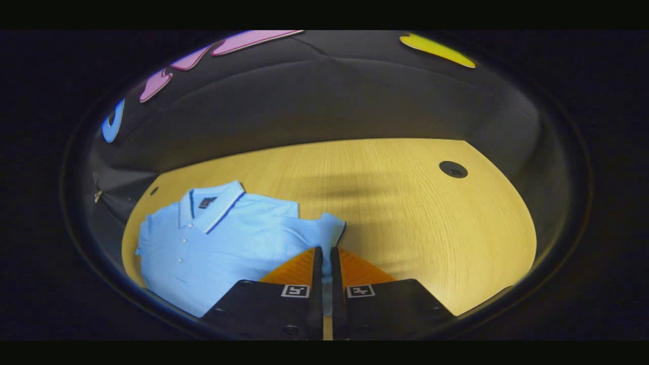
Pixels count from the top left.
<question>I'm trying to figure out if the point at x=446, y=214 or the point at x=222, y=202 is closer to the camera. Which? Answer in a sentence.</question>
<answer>The point at x=446, y=214 is nearer.</answer>
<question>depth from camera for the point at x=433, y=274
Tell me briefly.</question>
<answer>Around 12.9 cm.</answer>
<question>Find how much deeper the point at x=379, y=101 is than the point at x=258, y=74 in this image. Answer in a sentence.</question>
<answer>It's 7.0 cm deeper.</answer>
